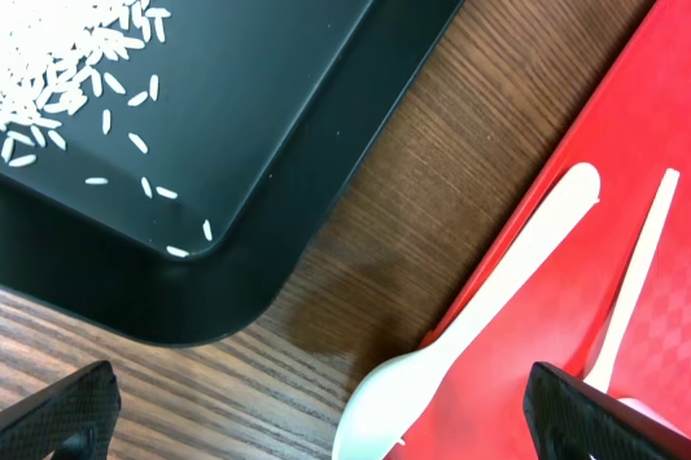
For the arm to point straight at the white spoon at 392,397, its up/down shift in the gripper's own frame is 4.5cm down.
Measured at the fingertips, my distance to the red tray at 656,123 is 19.5cm.
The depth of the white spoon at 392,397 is 14.9cm.
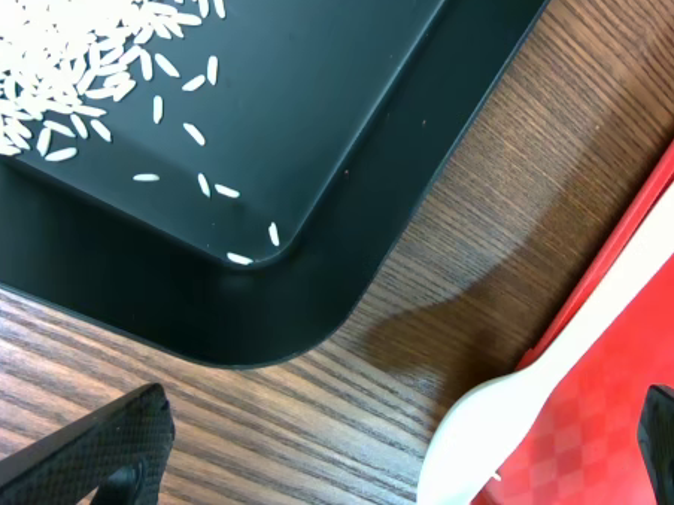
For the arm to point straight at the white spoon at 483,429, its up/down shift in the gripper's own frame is 6.1cm down.
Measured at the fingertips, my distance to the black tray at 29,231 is 8.6cm.
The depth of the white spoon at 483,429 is 16.7cm.
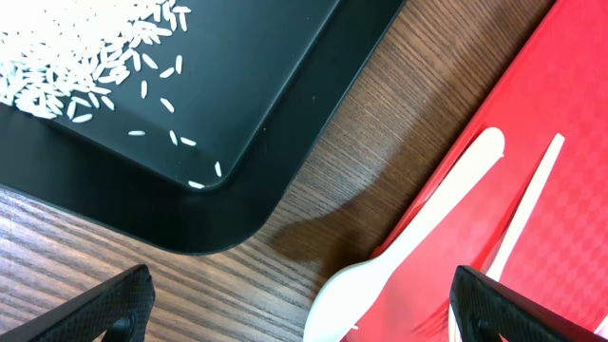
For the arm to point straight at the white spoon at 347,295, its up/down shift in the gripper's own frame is 4.6cm down.
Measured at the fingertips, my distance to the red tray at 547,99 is 19.5cm.
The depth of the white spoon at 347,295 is 14.8cm.
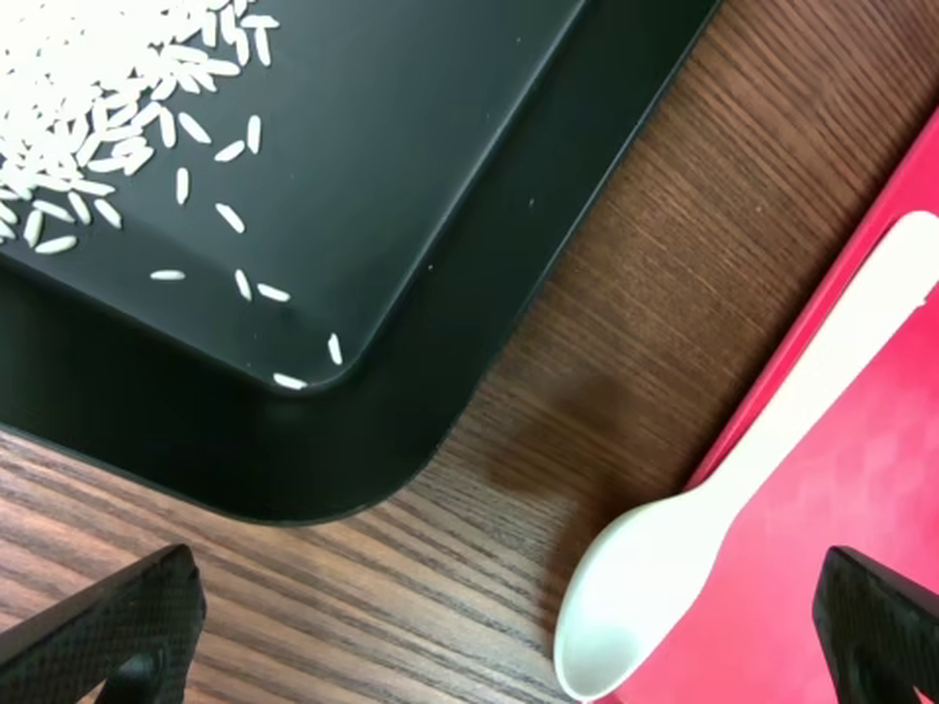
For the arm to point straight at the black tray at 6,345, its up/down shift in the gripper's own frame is 3.0cm up.
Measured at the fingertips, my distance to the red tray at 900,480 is 17.1cm.
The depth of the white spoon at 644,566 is 17.2cm.
